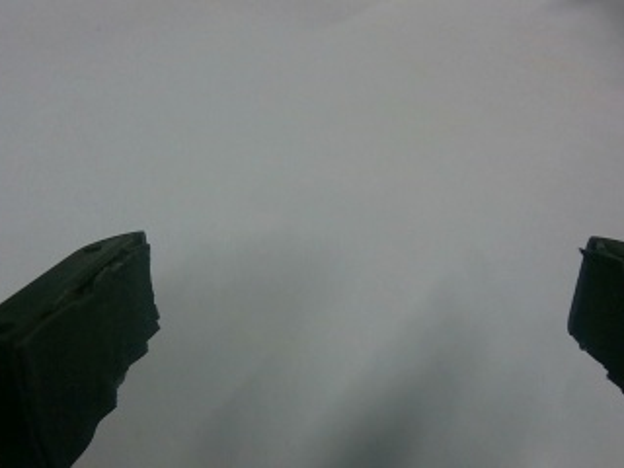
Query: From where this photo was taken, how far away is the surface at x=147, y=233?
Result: The estimated depth of the surface at x=147, y=233 from the camera is 15.3 cm.
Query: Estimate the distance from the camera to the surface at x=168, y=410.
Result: From where the picture was taken, the surface at x=168, y=410 is about 12.0 cm away.
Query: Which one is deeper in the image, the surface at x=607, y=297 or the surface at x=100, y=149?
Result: For the surface at x=100, y=149 versus the surface at x=607, y=297, the deeper object is the surface at x=100, y=149.
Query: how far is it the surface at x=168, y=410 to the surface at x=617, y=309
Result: The distance from the surface at x=168, y=410 to the surface at x=617, y=309 is 11.2 cm.
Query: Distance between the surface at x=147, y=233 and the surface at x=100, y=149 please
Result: Between the surface at x=147, y=233 and the surface at x=100, y=149, the distance is 4.9 cm.
